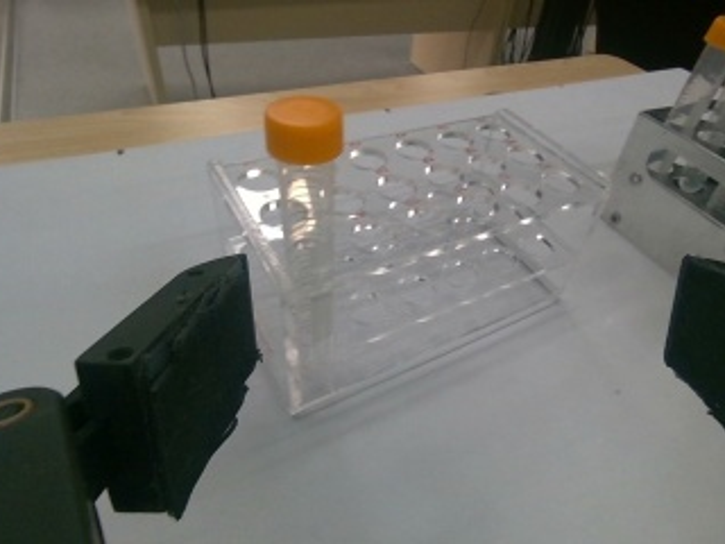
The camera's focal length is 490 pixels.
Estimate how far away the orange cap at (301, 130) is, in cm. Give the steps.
Physical size ≈ 1.9 cm
Endpoints: (266, 130), (340, 130)
Size in the image = 340 − 266 = 74 px
Distance from the camera = focal length × physical size / size in the image = 490 × 1.9 / 74 = 12.6 cm
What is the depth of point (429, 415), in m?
0.21
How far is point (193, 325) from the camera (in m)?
0.07
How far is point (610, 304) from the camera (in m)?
0.27
